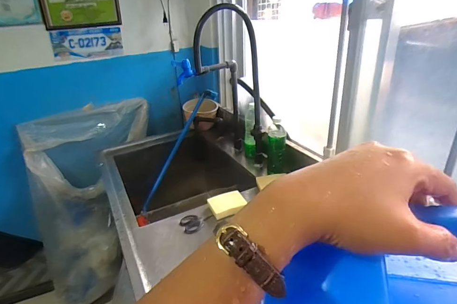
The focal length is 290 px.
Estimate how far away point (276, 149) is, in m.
0.934
